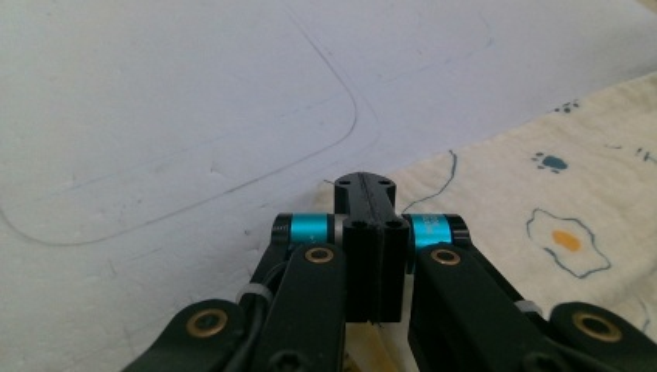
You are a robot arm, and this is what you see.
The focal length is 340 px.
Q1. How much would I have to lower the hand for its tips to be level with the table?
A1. 0.8 inches

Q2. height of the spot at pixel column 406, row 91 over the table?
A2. 0.0 inches

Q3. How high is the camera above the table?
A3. 4.6 inches

